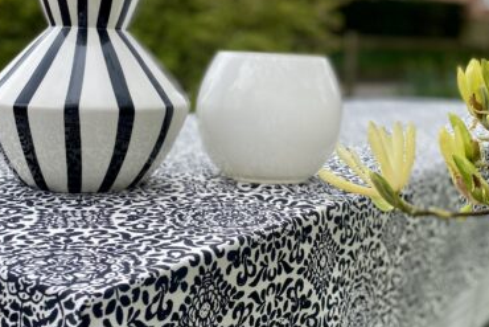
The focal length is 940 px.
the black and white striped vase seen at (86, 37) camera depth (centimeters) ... 71.8
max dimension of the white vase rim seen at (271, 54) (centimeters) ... 8.7
